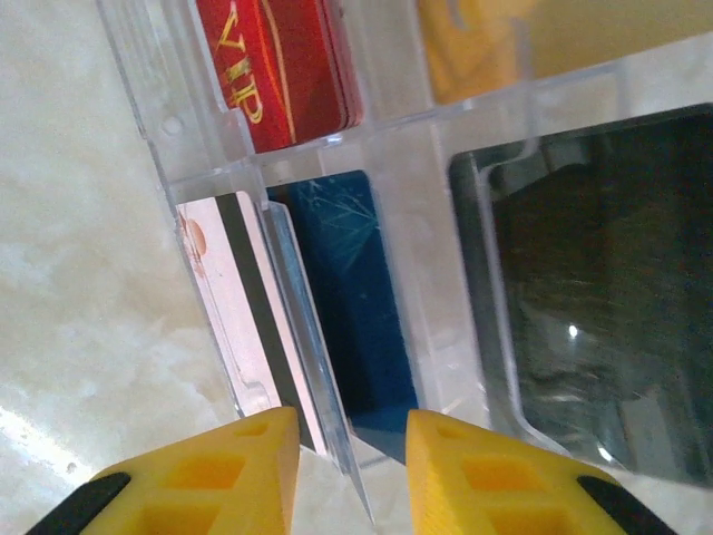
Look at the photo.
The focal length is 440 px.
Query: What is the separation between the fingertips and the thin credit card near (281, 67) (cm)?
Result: I estimate 8.2cm.
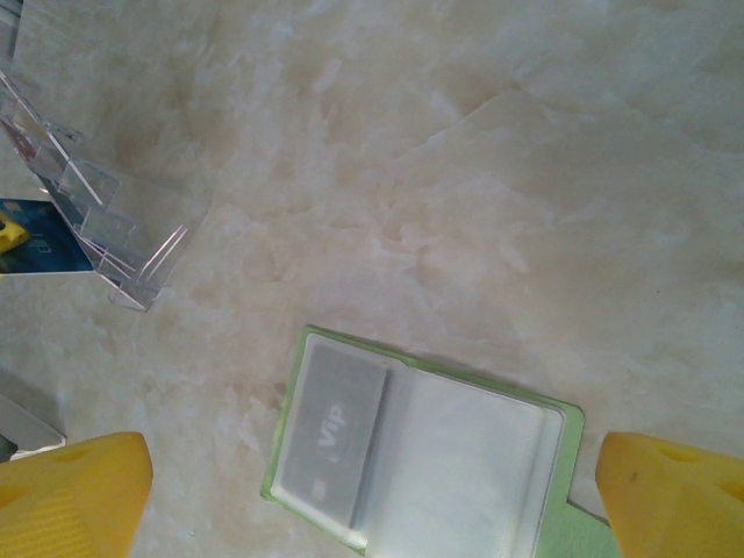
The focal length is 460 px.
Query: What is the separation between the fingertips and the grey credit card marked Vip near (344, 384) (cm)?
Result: I estimate 15.7cm.
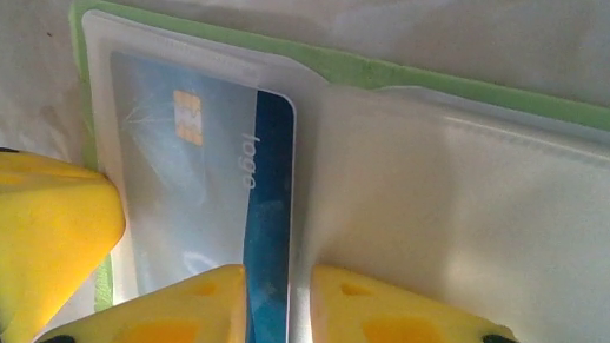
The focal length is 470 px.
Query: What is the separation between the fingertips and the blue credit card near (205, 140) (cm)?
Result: I estimate 3.5cm.
